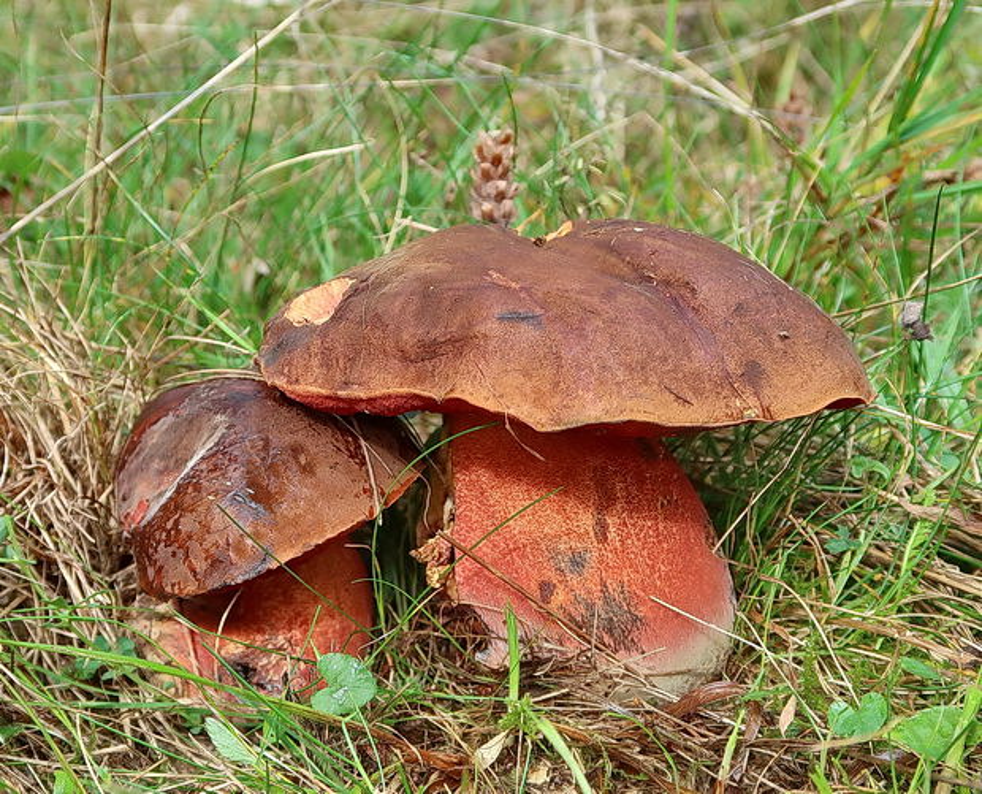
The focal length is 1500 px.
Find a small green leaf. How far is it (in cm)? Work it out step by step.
Location: (933, 732)
Edges: (890, 736), (981, 729)
Size in pixels = sqrt((981 - 890)^2 + (736 - 729)^2) = 91 px
True size: about 2.0 cm
Depth = focal length * true size / size in pixels = 1500 * 2.0 / 91 = 33.0 cm
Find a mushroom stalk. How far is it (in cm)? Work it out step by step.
Location: (586, 547)
Edges: (450, 452), (726, 642)
Size in pixels = sqrt((726 - 450)^2 + (642 - 452)^2) = 335 px
True size: about 8.3 cm
Depth = focal length * true size / size in pixels = 1500 * 8.3 / 335 = 37.2 cm
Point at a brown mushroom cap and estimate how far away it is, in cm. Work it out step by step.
Location: (564, 335)
Edges: (270, 325), (849, 344)
Size in pixels = sqrt((849 - 270)^2 + (344 - 325)^2) = 579 px
True size: about 13.4 cm
Depth = focal length * true size / size in pixels = 1500 * 13.4 / 579 = 34.7 cm
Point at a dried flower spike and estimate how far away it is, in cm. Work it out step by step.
Location: (493, 178)
Edges: (493, 222), (494, 130)
Size in pixels = sqrt((494 - 493)^2 + (222 - 130)^2) = 92 px
True size: about 2.9 cm
Depth = focal length * true size / size in pixels = 1500 * 2.9 / 92 = 47.3 cm
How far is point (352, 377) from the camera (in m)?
0.347
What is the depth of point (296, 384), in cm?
35.9
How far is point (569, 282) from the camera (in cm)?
34.7
